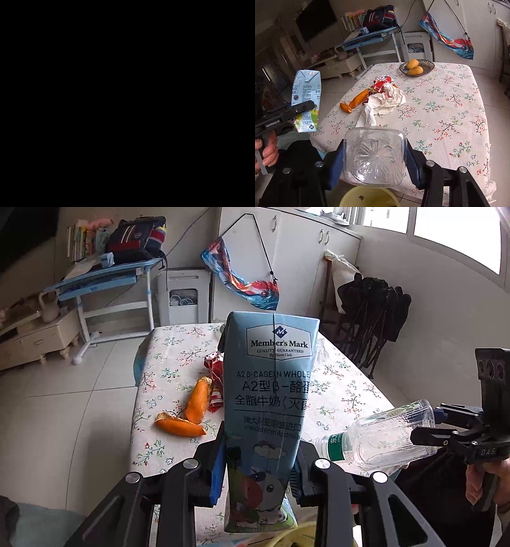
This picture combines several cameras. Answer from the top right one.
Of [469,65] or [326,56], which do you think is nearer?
[469,65]

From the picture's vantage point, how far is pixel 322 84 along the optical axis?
2.05m

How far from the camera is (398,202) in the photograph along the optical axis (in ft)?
0.84

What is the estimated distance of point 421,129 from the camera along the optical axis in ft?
0.82

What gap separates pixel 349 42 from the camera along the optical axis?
4.142 ft

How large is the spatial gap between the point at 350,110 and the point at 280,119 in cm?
24.4

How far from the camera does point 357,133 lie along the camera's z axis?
4.28 inches

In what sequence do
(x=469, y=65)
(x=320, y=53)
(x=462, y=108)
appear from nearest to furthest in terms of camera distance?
(x=462, y=108) < (x=469, y=65) < (x=320, y=53)

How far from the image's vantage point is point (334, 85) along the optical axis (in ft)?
5.78

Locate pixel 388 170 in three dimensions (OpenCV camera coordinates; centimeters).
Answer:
(0.6, 6.3, 9.6)

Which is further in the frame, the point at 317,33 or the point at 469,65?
the point at 317,33

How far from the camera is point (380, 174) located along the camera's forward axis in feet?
0.31

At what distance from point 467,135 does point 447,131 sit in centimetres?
5.0

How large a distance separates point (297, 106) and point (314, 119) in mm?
44

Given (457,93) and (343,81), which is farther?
(343,81)

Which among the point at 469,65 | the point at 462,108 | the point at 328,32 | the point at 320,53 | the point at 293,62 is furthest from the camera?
the point at 293,62

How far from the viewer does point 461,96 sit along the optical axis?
28.8 centimetres

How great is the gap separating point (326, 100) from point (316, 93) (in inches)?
55.86

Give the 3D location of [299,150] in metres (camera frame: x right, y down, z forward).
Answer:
(-0.293, 0.163, 0.309)

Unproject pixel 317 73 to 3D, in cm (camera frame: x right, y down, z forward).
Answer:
(-11.7, -5.8, 18.5)

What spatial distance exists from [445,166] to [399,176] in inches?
5.08

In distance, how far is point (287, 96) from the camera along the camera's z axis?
2.89 m

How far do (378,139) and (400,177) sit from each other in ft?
0.14
